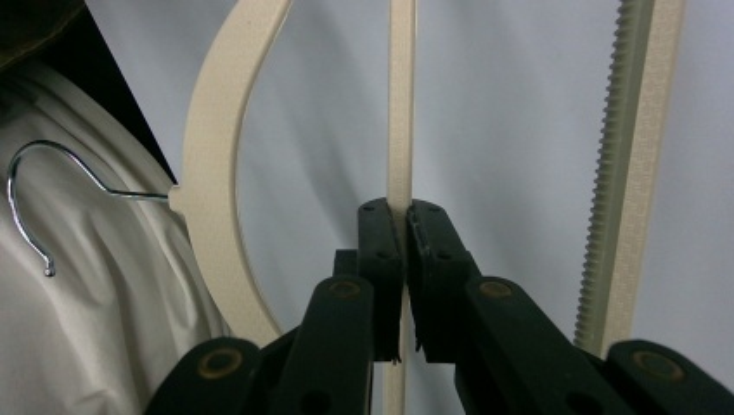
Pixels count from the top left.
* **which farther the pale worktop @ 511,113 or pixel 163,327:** pixel 163,327
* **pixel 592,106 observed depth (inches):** 5.9
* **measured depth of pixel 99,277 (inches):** 8.2
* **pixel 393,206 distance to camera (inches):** 3.5
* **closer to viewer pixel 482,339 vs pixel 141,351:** pixel 482,339
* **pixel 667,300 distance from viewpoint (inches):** 6.0
